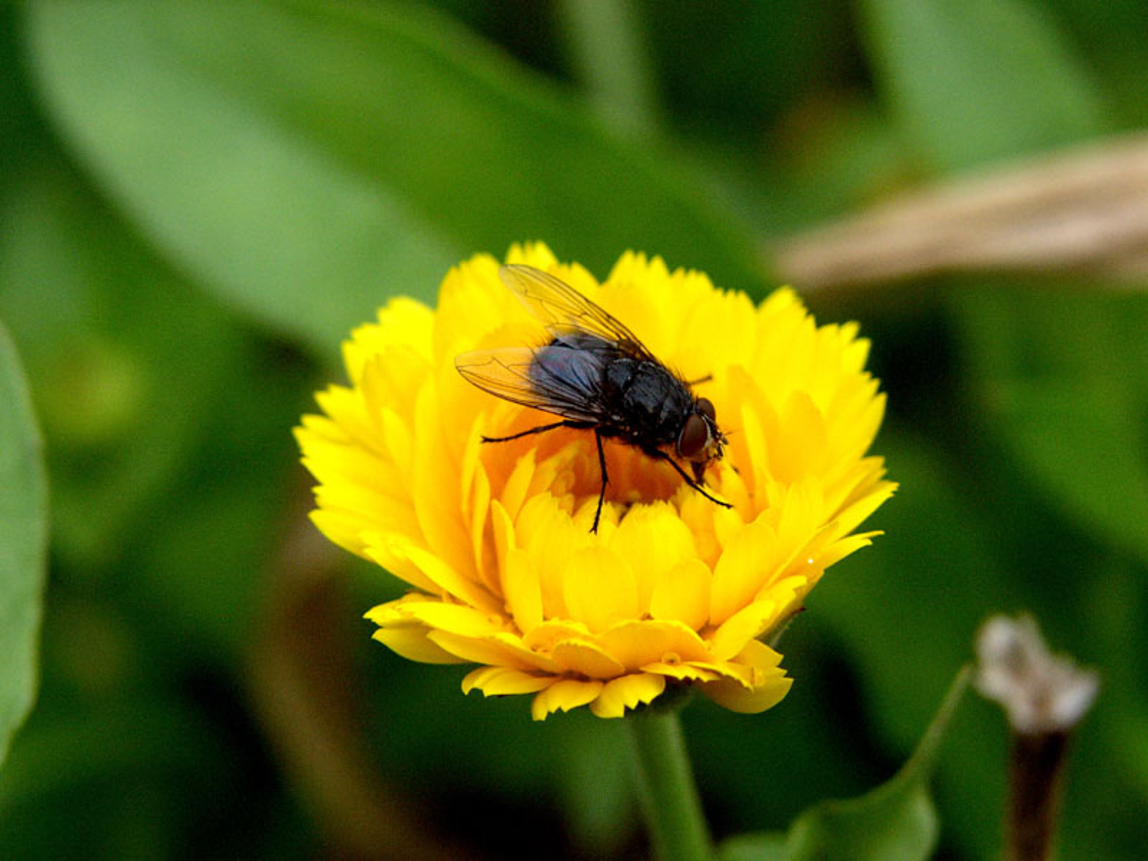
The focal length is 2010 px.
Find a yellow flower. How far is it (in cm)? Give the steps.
Pixel: (547, 494)
Opposite edges: (319, 490), (891, 490)
Apparent span = 891 - 319 = 572 px
True span ≈ 2.1 cm
Depth = focal length * true span / apparent span = 2010 * 2.1 / 572 = 7.4 cm
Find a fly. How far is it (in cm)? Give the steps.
Pixel: (596, 382)
Opposite edges: (498, 273), (728, 505)
Apparent span = sqrt((728 - 498)^2 + (505 - 273)^2) = 327 px
True span ≈ 1.4 cm
Depth = focal length * true span / apparent span = 2010 * 1.4 / 327 = 8.6 cm
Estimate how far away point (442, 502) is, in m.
0.075
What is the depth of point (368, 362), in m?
0.076
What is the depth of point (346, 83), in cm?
11.2
